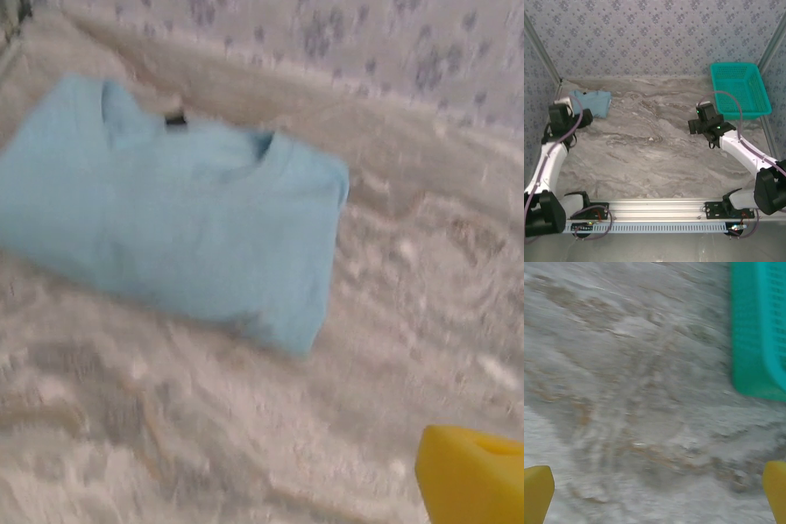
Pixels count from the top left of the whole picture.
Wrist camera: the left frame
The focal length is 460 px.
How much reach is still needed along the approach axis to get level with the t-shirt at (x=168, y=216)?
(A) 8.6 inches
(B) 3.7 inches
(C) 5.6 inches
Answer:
A
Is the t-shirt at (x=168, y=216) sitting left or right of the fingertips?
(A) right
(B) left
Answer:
B
